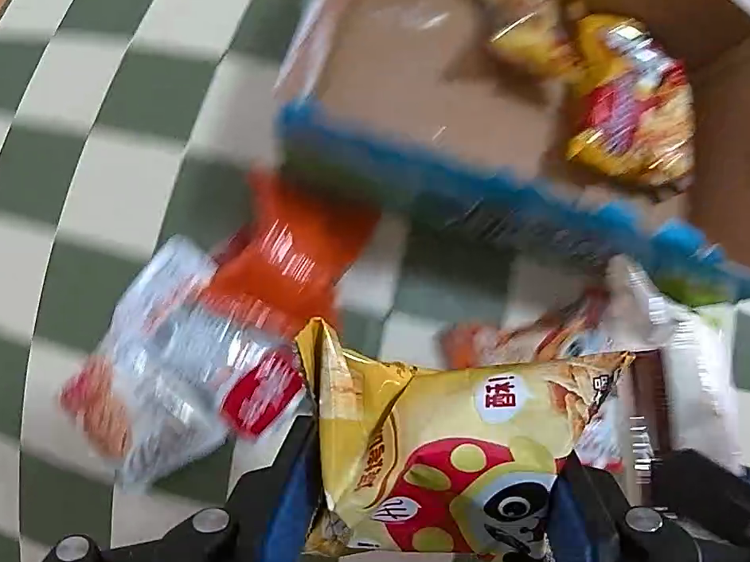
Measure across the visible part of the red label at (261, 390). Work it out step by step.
Real size ≈ 3.3 cm
Edge pixels: (244, 374), (283, 411)
Apparent size = √((283 − 244)² + (411 − 374)²) = 54 px
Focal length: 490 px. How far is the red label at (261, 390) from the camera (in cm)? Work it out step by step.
Depth = focal length × real size / apparent size = 490 × 3.3 / 54 = 29.9 cm
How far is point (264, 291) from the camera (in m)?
0.290
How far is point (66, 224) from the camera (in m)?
0.270
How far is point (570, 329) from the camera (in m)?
0.343
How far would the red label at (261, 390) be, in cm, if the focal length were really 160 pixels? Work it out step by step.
Depth = focal length × real size / apparent size = 160 × 3.3 / 54 = 9.8 cm
